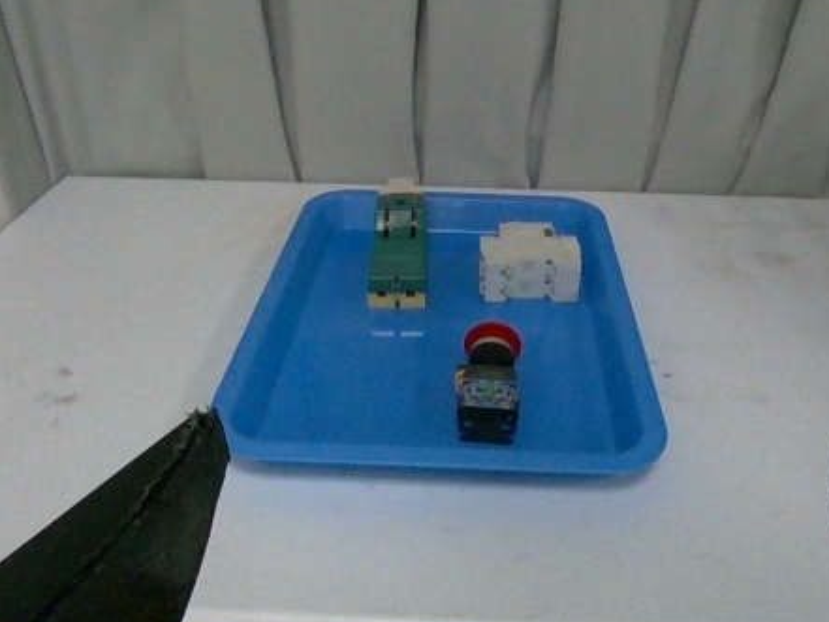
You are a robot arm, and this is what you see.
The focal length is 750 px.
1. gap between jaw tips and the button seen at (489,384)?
Roughly 35.0 centimetres
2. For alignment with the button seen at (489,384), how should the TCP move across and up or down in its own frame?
Right by 1.6 centimetres and down by 21.7 centimetres
